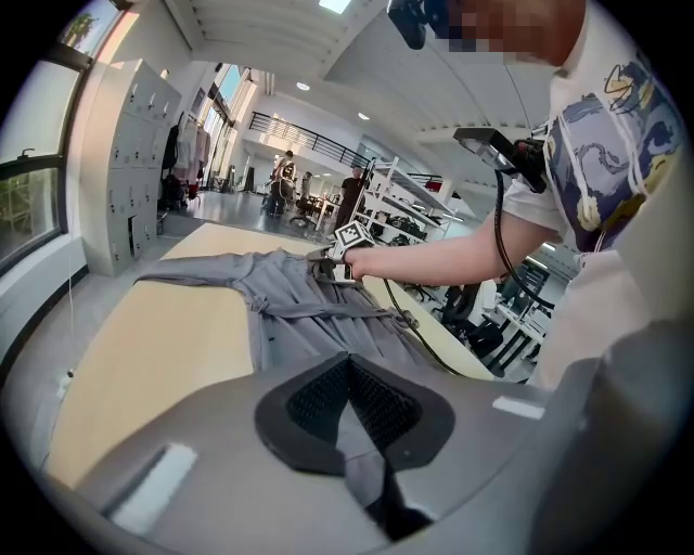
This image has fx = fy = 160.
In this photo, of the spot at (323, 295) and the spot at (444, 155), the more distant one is the spot at (444, 155).
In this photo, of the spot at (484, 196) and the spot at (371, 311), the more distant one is the spot at (484, 196).
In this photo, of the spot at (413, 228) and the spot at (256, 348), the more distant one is the spot at (413, 228).
